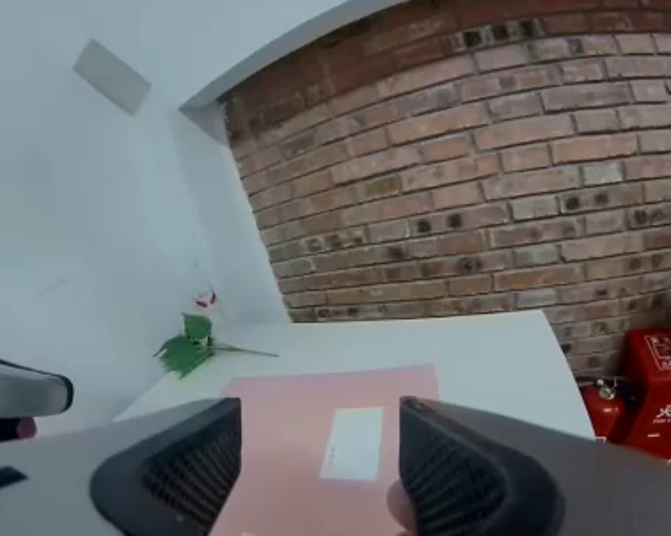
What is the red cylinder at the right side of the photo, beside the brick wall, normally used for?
It appears to be a fire extinguisher, which is normally used for putting out small fires.

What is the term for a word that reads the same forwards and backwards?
A palindrome.

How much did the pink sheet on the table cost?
The price of the pink sheet cannot be determined from the photo.

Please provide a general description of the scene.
A gripper with two dark, ridged fingers is positioned over a white table on which lie a pink sheet, a smaller white rectangle and a green leafy stem. Behind the table is a brick wall, with a plain white wall to the left. Red fire safety equipment stands to the right of the table.

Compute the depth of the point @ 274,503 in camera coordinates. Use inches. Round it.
8 in.

